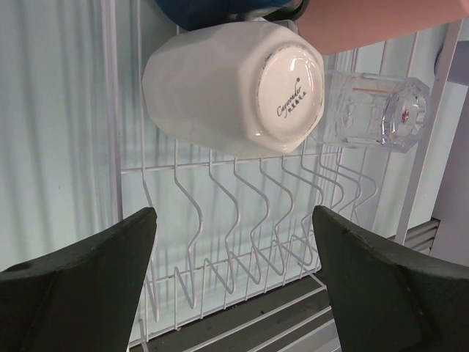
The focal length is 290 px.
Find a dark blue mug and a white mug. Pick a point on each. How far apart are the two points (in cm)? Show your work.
Dark blue mug: at (191, 15), depth ≈ 19.3 cm
White mug: at (235, 89), depth ≈ 13.3 cm
Gap across the image ≈ 7.6 cm
Depth gap = 19.3 - 13.3 = 6.0 cm
Total distance = √(gap across the image² + depth gap²) = √(7.6² + 6.0²) = 9.7 cm
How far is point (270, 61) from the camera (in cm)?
13.3
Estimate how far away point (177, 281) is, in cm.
30.6
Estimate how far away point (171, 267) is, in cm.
29.6
